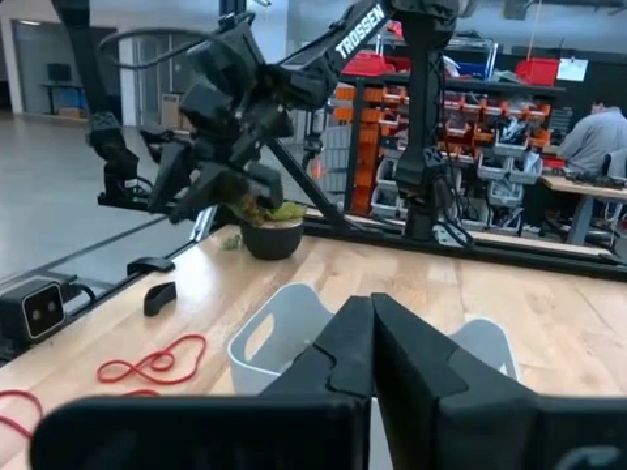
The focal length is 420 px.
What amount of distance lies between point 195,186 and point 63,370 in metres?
0.208

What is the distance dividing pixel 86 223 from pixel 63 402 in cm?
303.7

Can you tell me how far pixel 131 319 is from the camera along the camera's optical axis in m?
0.463

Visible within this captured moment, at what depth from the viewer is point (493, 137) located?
2129 mm

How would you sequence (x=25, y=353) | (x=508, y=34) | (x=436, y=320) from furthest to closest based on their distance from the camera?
1. (x=508, y=34)
2. (x=436, y=320)
3. (x=25, y=353)

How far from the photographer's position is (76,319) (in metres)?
0.453

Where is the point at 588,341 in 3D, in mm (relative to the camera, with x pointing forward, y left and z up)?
(489, -327, -127)

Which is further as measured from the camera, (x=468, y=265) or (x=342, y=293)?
(x=468, y=265)

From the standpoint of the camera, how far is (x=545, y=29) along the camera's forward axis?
3723 mm

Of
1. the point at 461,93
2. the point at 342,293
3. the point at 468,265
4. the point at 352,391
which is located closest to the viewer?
the point at 352,391

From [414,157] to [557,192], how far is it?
6.553 ft

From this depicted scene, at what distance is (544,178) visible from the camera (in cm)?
211.7

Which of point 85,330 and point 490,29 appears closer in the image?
point 85,330

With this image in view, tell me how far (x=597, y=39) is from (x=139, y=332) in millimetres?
4558

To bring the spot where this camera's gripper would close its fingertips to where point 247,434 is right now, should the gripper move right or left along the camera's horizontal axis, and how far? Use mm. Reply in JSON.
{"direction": "left", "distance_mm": 19}

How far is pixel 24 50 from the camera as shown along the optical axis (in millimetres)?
4901

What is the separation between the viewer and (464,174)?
89.15 inches

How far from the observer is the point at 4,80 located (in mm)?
4981

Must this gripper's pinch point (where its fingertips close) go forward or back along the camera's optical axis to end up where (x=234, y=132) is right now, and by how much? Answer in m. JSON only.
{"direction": "forward", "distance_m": 0.342}

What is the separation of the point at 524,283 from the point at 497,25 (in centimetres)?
401.8

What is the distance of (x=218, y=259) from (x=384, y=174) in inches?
73.18

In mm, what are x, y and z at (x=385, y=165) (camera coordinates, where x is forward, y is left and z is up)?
(2374, -409, 393)

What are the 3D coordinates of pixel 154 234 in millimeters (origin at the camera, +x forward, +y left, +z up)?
(2993, 1108, 4)

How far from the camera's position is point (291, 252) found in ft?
2.160

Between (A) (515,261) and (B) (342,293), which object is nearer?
(B) (342,293)

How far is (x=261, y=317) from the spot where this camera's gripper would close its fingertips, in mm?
249

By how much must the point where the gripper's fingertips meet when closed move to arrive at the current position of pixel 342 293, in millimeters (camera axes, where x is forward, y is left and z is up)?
(452, -25, -58)
